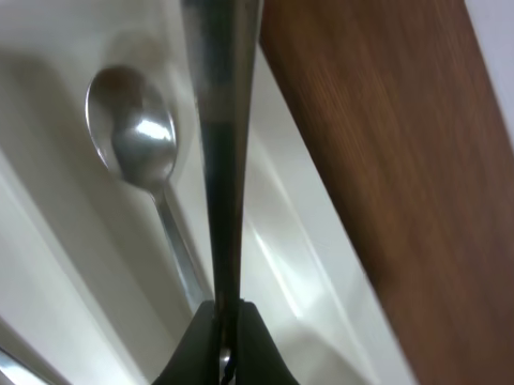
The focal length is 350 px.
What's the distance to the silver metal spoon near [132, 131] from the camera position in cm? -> Roughly 19.2 cm
